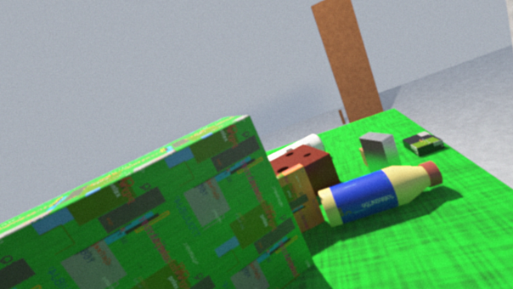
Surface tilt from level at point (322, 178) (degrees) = 90 degrees
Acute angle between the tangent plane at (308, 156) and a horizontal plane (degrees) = 2 degrees
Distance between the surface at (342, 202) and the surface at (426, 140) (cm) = 20.7 cm
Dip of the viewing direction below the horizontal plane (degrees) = 14 degrees
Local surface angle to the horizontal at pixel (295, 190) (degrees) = 90 degrees
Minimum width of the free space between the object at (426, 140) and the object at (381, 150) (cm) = 4.9 cm
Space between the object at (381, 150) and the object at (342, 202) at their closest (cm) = 2.7 cm
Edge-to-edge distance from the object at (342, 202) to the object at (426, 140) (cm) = 8.1 cm
